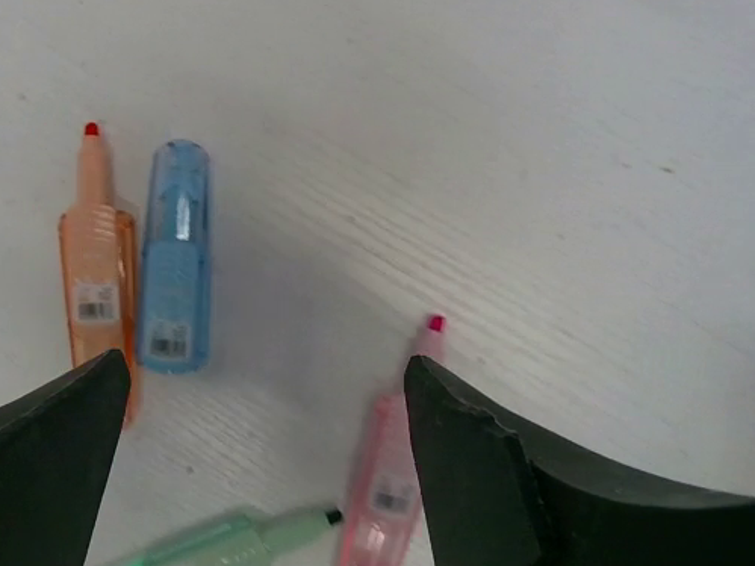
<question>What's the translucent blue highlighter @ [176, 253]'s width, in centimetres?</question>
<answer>Just about 2.4 cm.</answer>
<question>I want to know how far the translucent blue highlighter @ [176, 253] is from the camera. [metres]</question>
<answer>Its depth is about 0.214 m.</answer>
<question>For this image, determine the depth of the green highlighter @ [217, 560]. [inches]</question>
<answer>The green highlighter @ [217, 560] sits about 8.7 in away.</answer>
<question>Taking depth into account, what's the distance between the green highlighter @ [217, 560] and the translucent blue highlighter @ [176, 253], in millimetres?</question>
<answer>Just about 116 mm.</answer>
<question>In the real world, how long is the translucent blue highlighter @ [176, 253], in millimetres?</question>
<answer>I'd put the translucent blue highlighter @ [176, 253] at 84 mm.</answer>
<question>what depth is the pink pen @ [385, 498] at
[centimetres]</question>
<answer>Roughly 21.5 cm.</answer>
